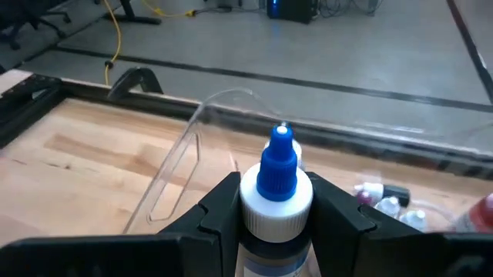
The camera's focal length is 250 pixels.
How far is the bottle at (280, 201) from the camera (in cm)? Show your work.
Actual size: about 2.3 cm
Endpoints: (241, 200), (311, 203)
Size in the image = sqrt((311 - 241)^2 + (203 - 200)^2) = 70 px
Distance = focal length * actual size / size in the image = 250 * 2.3 / 70 = 8.2 cm
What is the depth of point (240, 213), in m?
0.092
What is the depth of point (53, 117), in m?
0.377
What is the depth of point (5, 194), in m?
0.286
